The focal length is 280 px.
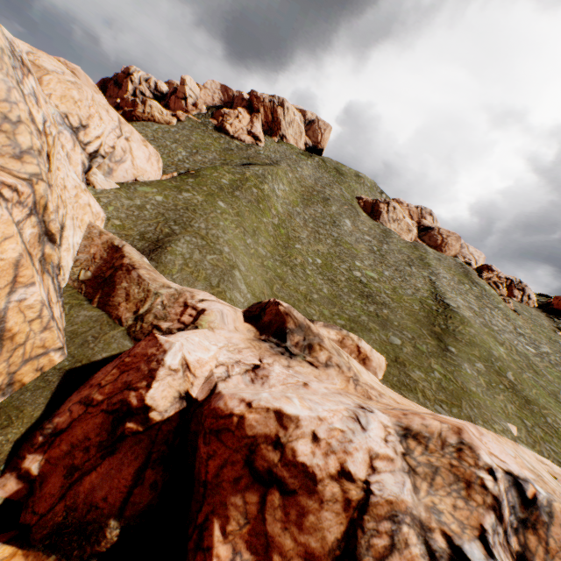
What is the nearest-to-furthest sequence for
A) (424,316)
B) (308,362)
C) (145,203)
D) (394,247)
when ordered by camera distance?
1. (308,362)
2. (145,203)
3. (424,316)
4. (394,247)

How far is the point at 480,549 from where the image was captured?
782 cm

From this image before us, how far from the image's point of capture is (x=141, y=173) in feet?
107

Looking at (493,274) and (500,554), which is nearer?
(500,554)

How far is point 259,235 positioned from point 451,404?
2520cm

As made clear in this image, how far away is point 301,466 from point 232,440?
219cm

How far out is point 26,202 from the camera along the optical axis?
10.8m

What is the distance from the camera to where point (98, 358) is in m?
14.6

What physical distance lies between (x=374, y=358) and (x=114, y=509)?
1845 centimetres

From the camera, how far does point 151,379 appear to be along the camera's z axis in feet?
36.4

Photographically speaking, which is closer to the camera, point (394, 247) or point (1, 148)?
point (1, 148)

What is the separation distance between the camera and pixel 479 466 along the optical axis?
9.63 metres

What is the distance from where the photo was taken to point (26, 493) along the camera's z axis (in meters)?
9.44

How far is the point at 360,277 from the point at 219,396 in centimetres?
3130

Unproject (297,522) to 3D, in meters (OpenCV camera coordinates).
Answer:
(0.48, 6.85, 7.93)

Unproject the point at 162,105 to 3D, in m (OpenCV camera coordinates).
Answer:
(-30.47, -45.20, 72.50)

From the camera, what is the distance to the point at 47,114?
13.3m

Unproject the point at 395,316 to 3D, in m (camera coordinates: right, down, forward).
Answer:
(13.13, 4.04, 31.95)

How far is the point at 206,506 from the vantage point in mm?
8297

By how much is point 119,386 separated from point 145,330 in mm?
5327

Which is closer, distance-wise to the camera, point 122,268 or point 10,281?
point 10,281

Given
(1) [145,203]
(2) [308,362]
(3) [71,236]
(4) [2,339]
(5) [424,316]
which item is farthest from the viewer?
(5) [424,316]

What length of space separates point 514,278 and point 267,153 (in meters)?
60.6
